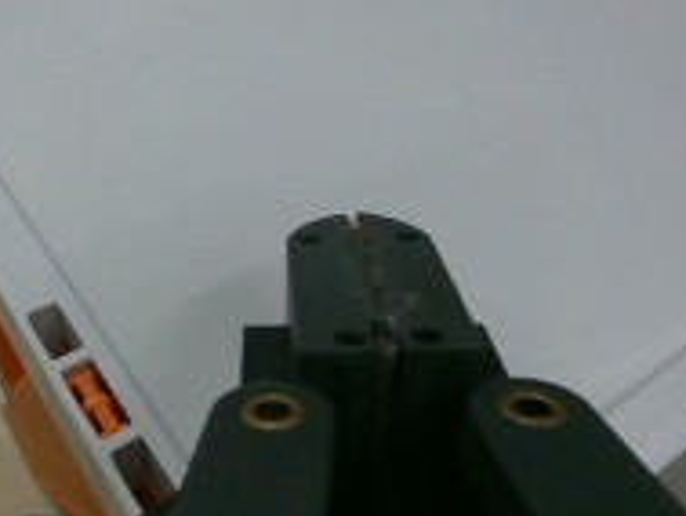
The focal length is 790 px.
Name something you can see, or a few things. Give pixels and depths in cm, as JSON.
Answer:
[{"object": "white box lid", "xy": [466, 67], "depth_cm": 16.4}]

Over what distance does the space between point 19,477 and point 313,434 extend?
0.25m

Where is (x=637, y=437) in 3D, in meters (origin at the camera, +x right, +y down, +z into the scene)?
(0.031, 0.019, 0.087)

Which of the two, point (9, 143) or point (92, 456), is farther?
point (9, 143)

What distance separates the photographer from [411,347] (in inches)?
2.99

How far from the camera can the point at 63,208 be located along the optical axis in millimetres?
128

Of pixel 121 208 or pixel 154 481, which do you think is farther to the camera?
pixel 121 208

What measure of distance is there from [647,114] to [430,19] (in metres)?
0.05

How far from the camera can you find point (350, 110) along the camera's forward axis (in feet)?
0.50

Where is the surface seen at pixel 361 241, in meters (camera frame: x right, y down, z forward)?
(0.002, -0.002, 0.096)

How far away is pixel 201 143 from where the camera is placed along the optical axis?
0.466 feet

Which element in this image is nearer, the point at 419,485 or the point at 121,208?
the point at 419,485

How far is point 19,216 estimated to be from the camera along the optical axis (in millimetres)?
124

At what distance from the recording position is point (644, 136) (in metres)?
0.15

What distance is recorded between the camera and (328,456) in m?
0.06

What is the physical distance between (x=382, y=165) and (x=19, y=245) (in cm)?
6.3

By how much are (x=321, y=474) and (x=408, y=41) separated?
4.96 inches

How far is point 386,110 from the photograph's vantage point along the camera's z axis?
152mm
